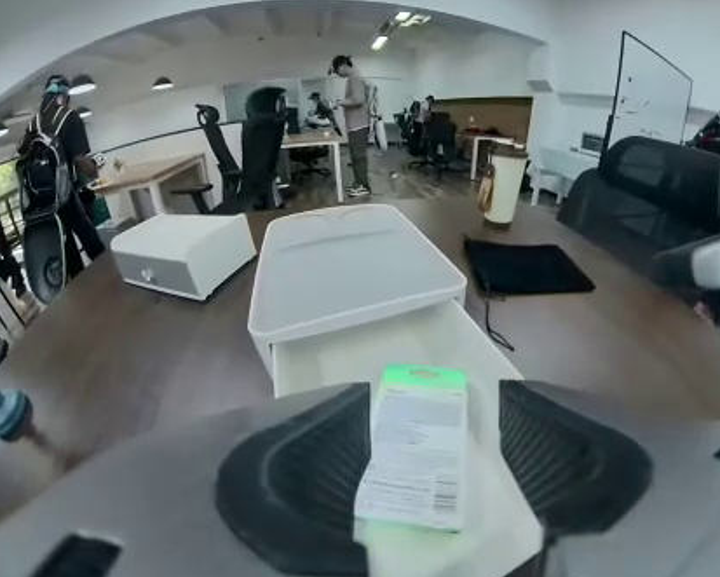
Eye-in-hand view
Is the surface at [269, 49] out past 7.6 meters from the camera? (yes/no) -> no
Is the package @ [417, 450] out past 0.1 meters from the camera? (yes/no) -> yes
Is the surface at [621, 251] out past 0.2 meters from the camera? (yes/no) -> yes
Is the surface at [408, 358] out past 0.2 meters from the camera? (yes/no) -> yes
